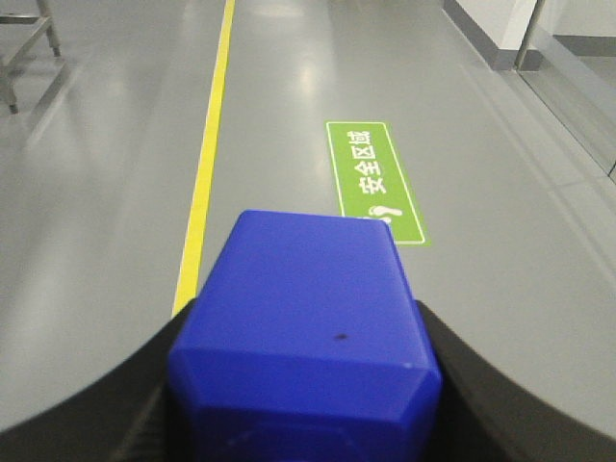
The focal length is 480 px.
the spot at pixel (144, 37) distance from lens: 270 centimetres
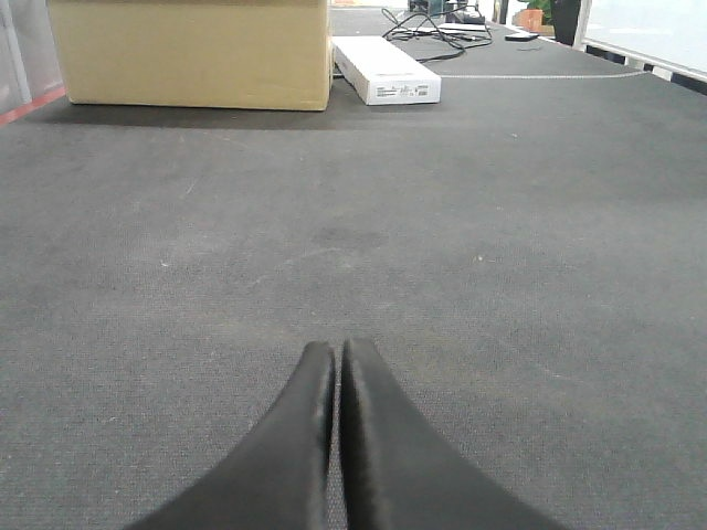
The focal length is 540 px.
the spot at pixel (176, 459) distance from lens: 30 centimetres
